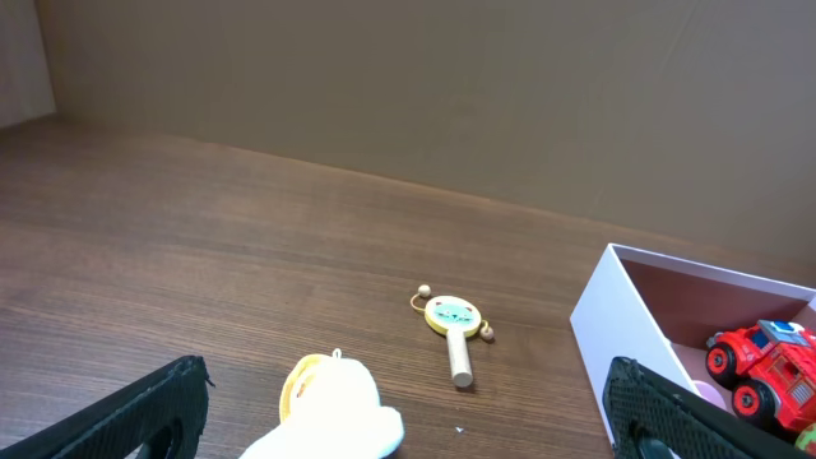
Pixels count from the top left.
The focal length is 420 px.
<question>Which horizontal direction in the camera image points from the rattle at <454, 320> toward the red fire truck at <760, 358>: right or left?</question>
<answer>right</answer>
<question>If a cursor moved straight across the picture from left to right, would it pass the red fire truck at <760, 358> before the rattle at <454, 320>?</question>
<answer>no</answer>
